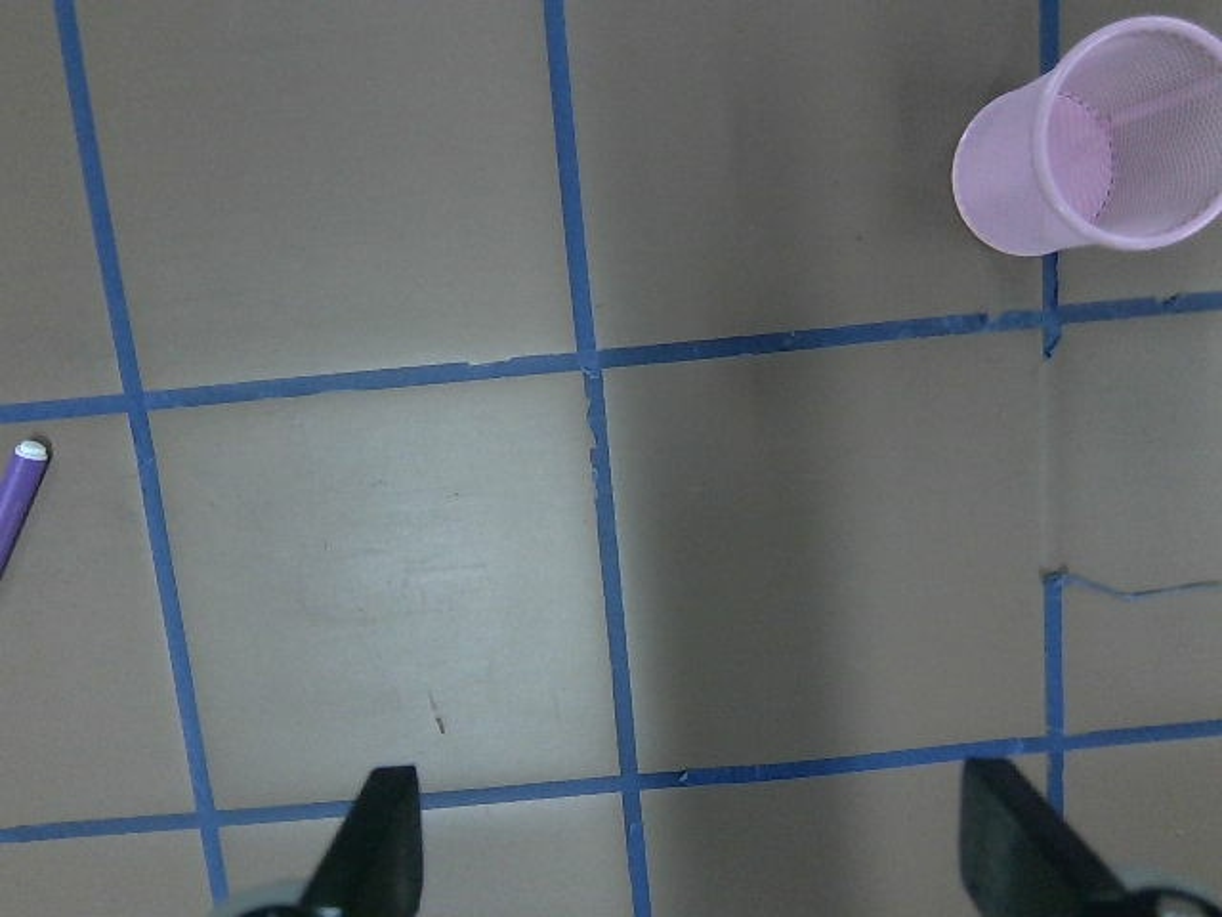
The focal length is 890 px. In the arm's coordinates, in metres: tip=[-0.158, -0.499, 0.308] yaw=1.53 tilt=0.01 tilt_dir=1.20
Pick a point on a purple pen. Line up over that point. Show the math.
Purple pen: at (27, 467)
Spot straight below the gripper: (635, 498)
Offset right in the image: about -0.320 m
Offset up in the image: about 0.025 m
Image right, in the arm's axes = (cos(yaw), sin(yaw)) = (cos(1.53), sin(1.53)) = (0.041, 0.999)
Image up, in the arm's axes = (-sin(yaw), cos(yaw)) = (-0.999, 0.041)
Move = offset right * image right + offset up * image up = -0.320 * (0.041, 0.999) + 0.025 * (-0.999, 0.041) = (-0.038, -0.319) m
Goal = tip + move = (-0.158, -0.499) + (-0.038, -0.319) = (-0.196, -0.818) m
Length of the move = sqrt((-0.038)^2 + (-0.319)^2) = 0.321 m
Lined up before the move (within 0.02 m)? 0.321 >= 0.02, so no
